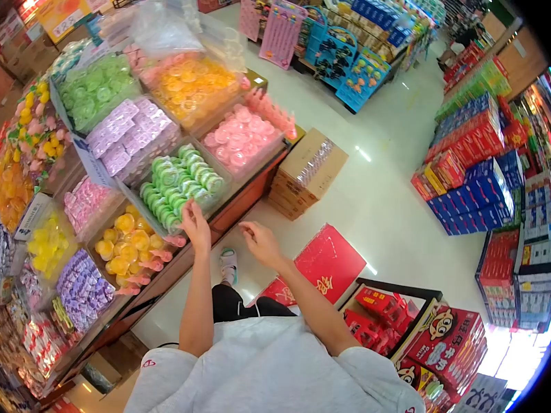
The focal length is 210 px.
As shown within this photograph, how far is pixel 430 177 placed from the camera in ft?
5.122

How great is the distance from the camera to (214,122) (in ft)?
2.450

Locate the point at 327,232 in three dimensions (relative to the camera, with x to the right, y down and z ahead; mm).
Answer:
(380, 187, 1516)

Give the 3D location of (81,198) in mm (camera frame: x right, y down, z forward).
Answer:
(-717, -30, 544)

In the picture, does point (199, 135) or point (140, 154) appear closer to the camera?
point (140, 154)

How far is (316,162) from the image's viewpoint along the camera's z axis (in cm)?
97.4

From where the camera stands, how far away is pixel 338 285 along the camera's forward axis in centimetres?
145.0

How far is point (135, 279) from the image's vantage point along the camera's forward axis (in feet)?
1.841

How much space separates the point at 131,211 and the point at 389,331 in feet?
6.072

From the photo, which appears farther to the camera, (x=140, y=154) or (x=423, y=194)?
(x=423, y=194)

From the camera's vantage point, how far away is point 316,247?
4.834 ft

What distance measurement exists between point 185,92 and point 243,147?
313mm

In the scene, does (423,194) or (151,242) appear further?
(423,194)

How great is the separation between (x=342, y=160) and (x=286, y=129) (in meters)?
0.369

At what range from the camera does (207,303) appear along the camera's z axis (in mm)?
435

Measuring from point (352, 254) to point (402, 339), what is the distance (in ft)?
2.810

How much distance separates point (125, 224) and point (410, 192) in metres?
2.129

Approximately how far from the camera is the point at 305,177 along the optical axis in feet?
3.147

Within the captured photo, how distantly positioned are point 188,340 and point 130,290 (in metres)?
0.383

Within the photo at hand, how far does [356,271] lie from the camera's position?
152.0 centimetres

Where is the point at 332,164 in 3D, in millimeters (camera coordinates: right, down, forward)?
(277, -203, 992)
